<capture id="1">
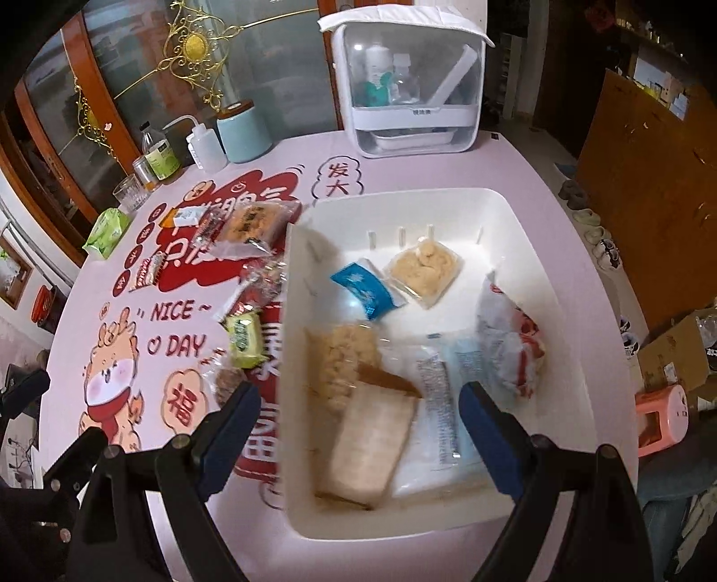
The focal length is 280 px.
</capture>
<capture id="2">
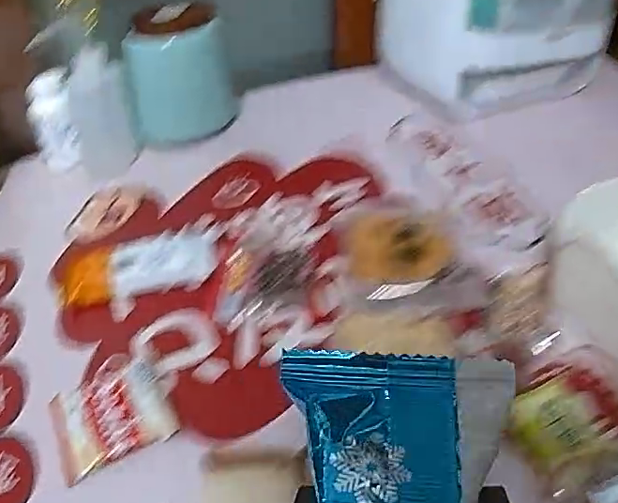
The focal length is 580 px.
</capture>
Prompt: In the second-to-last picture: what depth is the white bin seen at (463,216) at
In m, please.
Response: approx. 0.308 m

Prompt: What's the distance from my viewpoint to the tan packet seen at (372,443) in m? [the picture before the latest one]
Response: approx. 0.207 m

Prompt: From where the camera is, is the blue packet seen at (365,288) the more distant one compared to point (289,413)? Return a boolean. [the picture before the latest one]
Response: true

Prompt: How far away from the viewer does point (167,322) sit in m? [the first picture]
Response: approx. 0.334 m

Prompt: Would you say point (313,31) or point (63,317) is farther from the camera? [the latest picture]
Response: point (313,31)

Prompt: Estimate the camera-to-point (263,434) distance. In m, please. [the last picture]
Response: approx. 0.348 m

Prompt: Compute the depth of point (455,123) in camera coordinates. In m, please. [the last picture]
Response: approx. 0.614 m

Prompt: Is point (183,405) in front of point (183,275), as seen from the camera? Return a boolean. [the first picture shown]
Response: true

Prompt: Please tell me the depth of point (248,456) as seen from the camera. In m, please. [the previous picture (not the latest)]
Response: approx. 0.242 m

